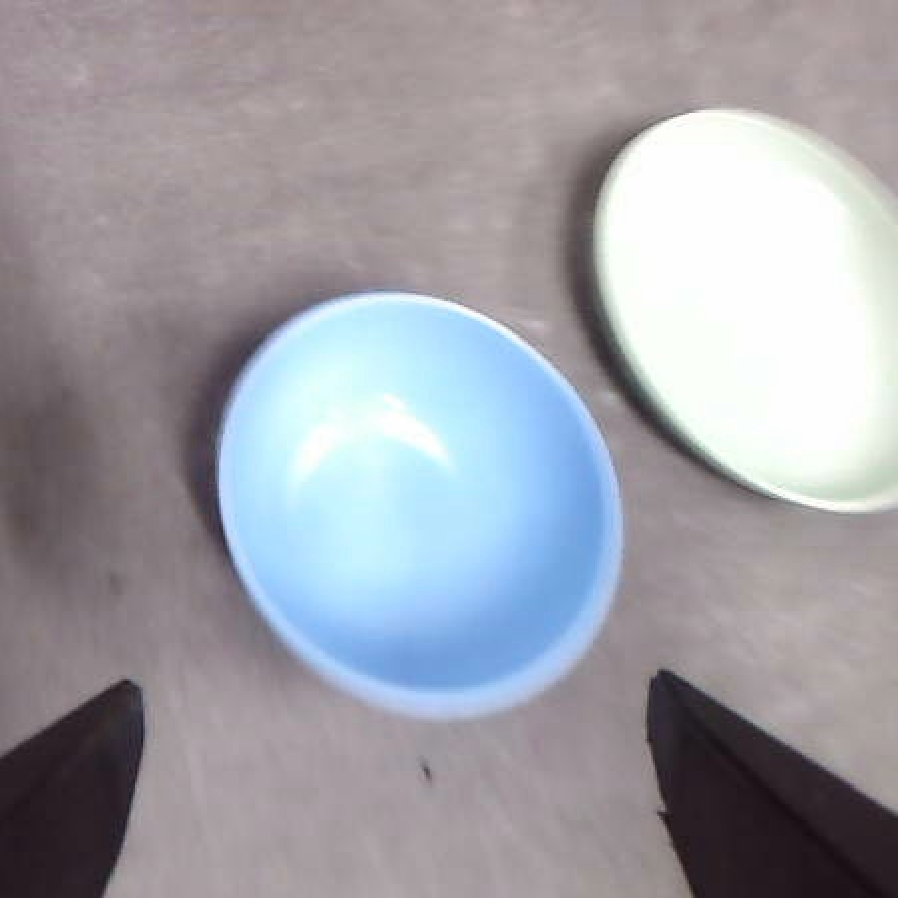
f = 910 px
Answer right or left: which side of the gripper is the green plate at pixel (788, 322) on in the image?
Answer:
right
In the photo, is the blue bowl at pixel (420, 501) further right or further left than the green plate at pixel (788, 322)?
Answer:
left
Is the green plate at pixel (788, 322) down or up from the blue bowl at pixel (420, 501), going by the image?
Answer:
up
